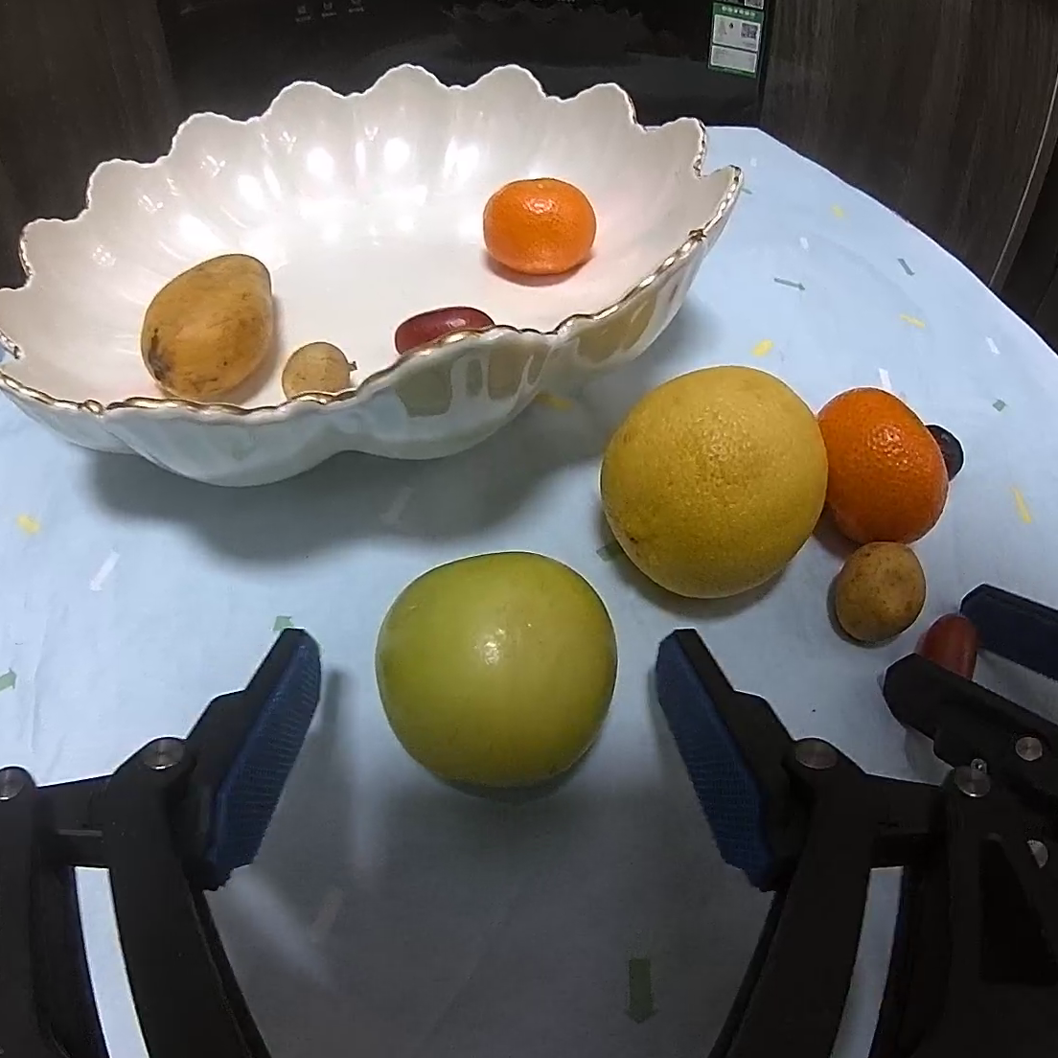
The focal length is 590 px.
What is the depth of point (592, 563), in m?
0.152
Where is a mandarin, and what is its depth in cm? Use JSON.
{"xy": [540, 224], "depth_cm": 20.5}
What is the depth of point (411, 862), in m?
0.105
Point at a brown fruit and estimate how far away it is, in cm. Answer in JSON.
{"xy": [209, 324], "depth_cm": 16.3}
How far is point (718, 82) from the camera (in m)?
0.392
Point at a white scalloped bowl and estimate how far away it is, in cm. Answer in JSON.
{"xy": [358, 198], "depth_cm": 27.8}
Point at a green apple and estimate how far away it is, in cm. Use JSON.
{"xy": [496, 653], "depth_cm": 9.5}
